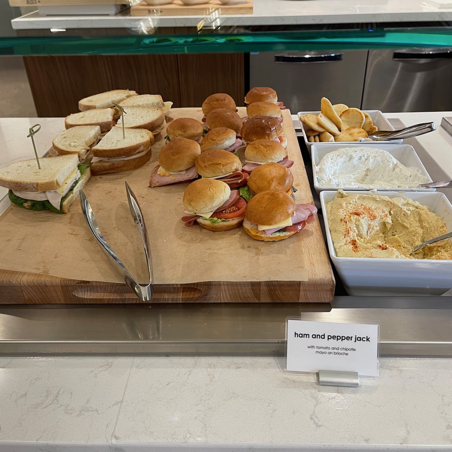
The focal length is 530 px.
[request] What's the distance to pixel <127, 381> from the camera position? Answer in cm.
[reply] 52.7 centimeters
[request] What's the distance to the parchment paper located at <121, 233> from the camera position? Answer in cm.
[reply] 68.4 centimeters
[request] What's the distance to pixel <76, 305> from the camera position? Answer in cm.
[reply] 60.3 centimeters
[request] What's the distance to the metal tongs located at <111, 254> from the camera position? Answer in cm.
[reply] 58.9 centimeters
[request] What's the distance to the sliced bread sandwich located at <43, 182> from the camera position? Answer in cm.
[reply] 71.4 centimeters
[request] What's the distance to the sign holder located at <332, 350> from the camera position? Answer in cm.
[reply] 52.1 centimeters
